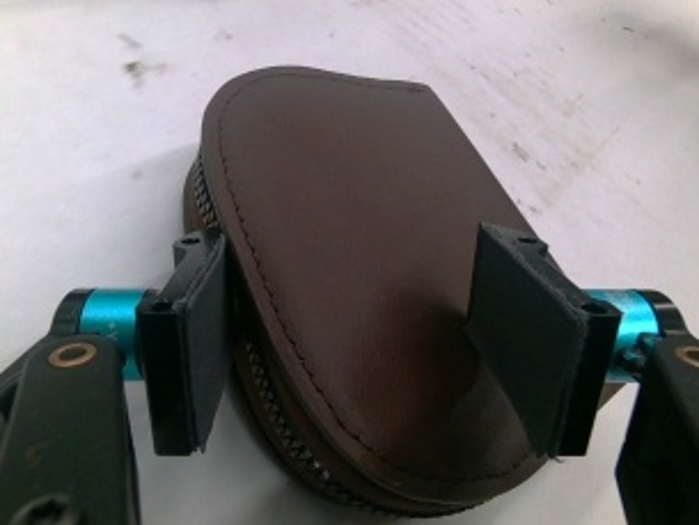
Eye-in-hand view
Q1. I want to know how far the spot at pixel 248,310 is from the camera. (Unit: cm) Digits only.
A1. 9.2

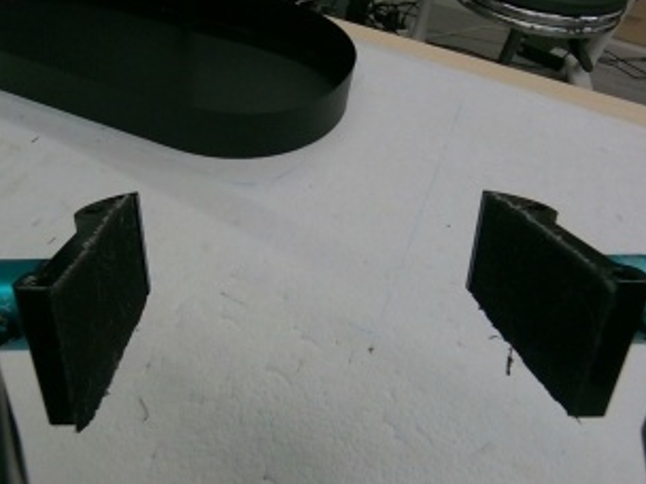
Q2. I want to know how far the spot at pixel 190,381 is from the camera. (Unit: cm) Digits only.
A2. 16.6

